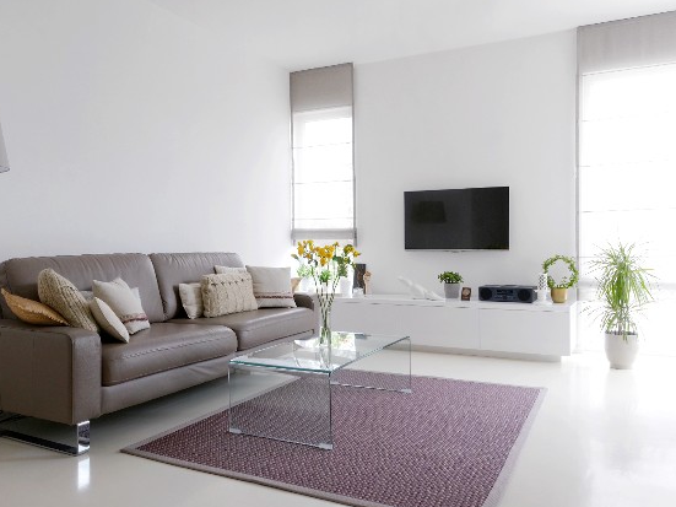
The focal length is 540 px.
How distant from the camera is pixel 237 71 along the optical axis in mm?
5671

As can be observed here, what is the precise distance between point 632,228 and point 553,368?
58.0 inches

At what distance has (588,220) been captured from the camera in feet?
15.8

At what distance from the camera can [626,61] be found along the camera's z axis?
15.1ft

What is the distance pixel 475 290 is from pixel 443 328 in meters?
0.60

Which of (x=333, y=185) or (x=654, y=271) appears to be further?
(x=333, y=185)

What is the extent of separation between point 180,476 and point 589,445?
2030 millimetres

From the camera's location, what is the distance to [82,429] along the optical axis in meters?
2.92

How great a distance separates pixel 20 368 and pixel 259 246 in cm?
315

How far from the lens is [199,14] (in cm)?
490

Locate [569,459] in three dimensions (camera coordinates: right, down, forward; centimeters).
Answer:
(113, 100, 254)

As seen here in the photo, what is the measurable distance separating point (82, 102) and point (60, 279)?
5.32 feet

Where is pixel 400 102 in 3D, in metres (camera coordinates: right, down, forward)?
(0.68, -1.61, 5.76)

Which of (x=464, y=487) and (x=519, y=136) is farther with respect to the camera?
(x=519, y=136)

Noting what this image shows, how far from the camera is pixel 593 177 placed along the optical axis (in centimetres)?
480

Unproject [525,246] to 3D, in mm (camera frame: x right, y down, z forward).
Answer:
(1813, -71, 5077)

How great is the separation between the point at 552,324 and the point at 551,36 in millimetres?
2698

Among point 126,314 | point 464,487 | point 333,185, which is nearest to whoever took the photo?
point 464,487

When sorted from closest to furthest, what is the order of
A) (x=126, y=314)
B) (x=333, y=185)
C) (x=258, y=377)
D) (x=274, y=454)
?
1. (x=274, y=454)
2. (x=126, y=314)
3. (x=258, y=377)
4. (x=333, y=185)

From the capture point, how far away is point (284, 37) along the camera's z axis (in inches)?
211

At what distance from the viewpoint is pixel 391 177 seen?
582 cm

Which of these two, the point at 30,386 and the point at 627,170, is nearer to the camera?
the point at 30,386

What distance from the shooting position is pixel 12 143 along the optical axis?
380cm
